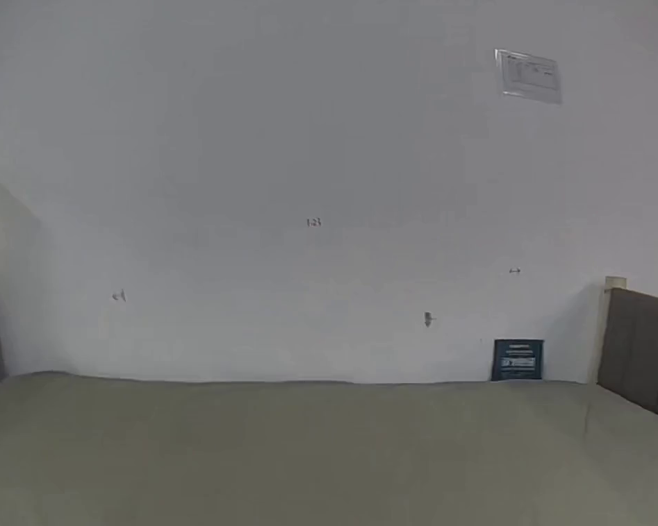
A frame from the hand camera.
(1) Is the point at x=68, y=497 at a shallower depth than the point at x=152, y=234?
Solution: Yes.
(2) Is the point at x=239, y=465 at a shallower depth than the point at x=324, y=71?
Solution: Yes.
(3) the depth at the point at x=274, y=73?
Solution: 113.8 cm.
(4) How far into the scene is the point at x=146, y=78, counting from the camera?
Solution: 115.0 cm.
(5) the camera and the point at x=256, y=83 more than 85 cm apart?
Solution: Yes.
